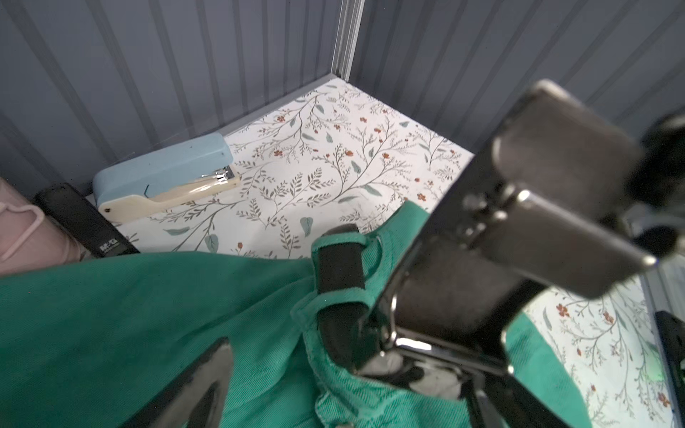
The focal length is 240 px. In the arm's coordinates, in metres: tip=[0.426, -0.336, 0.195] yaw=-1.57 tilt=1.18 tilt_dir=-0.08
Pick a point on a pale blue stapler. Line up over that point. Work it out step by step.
Pale blue stapler: pixel (182, 173)
Where the gripper would land: (308, 395)
Gap right in the picture ≈ -0.172 m
Gap up in the picture ≈ 0.198 m
Picture right, in the arm's axes = (cos(yaw), sin(yaw)) = (cos(-1.57), sin(-1.57)) = (0.001, -1.000)
Picture up, in the arm's axes = (-sin(yaw), cos(yaw)) = (1.000, 0.001)
Move = gap right × picture right + gap up × picture up = -0.172 × (0.001, -1.000) + 0.198 × (1.000, 0.001) = (0.198, 0.172) m
Target = tip + move = (0.426, -0.336) + (0.198, 0.172) = (0.624, -0.164) m
Length of the move = √(0.198² + 0.172²) = 0.262 m
Lined up already (within 0.02 m)? 0.262 ≥ 0.02, so no
